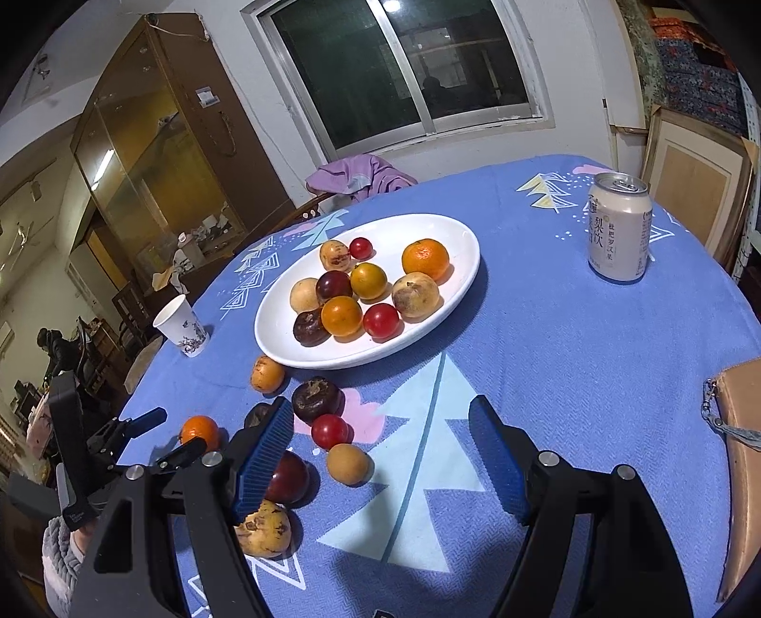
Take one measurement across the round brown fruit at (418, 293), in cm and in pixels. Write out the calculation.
Physical size: about 4.0 cm
Endpoints: (394, 306), (436, 285)
Size in pixels = sqrt((436 - 394)^2 + (306 - 285)^2) = 47 px
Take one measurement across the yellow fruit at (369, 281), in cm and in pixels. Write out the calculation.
Physical size: about 3.8 cm
Endpoints: (355, 267), (381, 293)
Size in pixels = sqrt((381 - 355)^2 + (293 - 267)^2) = 37 px
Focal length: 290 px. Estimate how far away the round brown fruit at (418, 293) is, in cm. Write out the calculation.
Distance from the camera = focal length * physical size / size in pixels = 290 * 4.0 / 47 = 24.7 cm
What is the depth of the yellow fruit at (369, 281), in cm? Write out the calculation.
Distance from the camera = focal length * physical size / size in pixels = 290 * 3.8 / 37 = 29.8 cm
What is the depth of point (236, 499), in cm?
6.1
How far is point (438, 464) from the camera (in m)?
0.168
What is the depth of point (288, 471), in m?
0.168
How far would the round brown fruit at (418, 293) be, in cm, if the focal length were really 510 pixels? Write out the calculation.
Distance from the camera = focal length * physical size / size in pixels = 510 * 4.0 / 47 = 43.4 cm
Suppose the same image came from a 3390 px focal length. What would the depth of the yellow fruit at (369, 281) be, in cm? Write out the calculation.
Distance from the camera = focal length * physical size / size in pixels = 3390 * 3.8 / 37 = 348.2 cm
